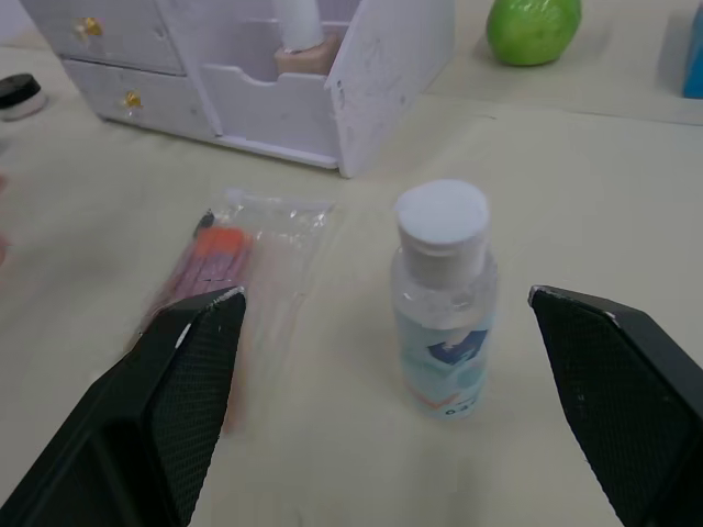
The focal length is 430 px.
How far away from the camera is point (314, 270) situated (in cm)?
23.8

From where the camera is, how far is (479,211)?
0.102m

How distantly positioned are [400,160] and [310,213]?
72mm

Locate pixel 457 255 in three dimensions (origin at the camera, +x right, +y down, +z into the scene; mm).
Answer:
(24, -1, 102)

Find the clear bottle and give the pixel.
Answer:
(442, 298)

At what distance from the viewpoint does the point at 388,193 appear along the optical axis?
270 millimetres

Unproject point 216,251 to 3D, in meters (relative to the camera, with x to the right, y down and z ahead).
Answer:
(-0.080, -0.004, 0.249)

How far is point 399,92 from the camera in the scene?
30.9cm

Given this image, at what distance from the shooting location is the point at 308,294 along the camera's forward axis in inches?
8.94

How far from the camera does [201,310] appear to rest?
7.9cm

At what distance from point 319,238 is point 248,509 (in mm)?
142

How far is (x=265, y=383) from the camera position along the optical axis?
7.75 inches

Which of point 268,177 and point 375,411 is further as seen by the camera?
point 268,177

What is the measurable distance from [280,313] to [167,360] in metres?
0.157

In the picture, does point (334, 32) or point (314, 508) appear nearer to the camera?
point (314, 508)

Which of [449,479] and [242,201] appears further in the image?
[242,201]

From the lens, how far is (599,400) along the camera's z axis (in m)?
0.076
